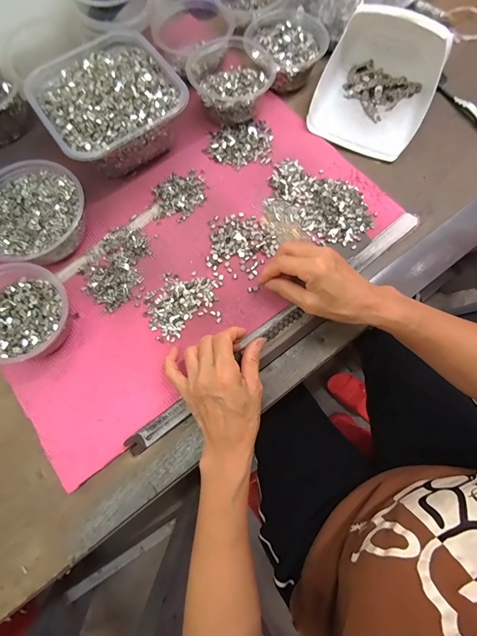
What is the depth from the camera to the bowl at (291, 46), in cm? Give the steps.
Opposite edges: (265, 13), (303, 85)
True span across the line of sight ≈ 12.2 cm
Apparent span = √((303 - 265)² + (85 - 13)²) = 81 px
Focal length ≈ 340 px
Distance = focal length · true span / apparent span = 340 · 12.2 / 81 = 51.2 cm
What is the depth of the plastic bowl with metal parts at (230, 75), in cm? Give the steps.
Opposite edges: (206, 44), (252, 118)
True span across the line of sight ≈ 12.4 cm
Apparent span = √((252 - 206)² + (118 - 44)²) = 87 px
Distance = focal length · true span / apparent span = 340 · 12.4 / 87 = 48.5 cm
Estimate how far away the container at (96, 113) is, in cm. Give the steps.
Opposite edges: (54, 141), (168, 64)
True span across the line of sight ≈ 18.7 cm
Apparent span = √((168 - 54)² + (141 - 64)²) = 138 px
Distance = focal length · true span / apparent span = 340 · 18.7 / 138 = 46.1 cm
